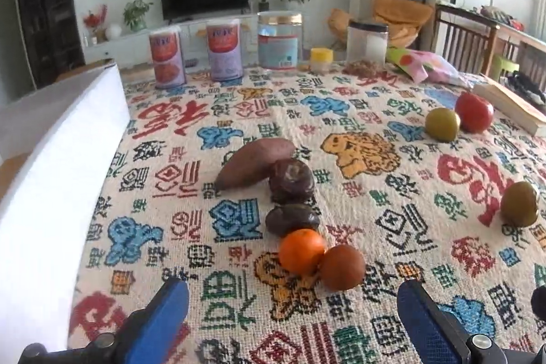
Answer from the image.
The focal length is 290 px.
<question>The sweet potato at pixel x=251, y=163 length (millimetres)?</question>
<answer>roughly 78 mm</answer>
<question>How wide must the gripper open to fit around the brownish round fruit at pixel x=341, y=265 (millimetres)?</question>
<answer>roughly 31 mm</answer>
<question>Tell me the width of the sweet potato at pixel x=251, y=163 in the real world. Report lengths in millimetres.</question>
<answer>roughly 38 mm</answer>
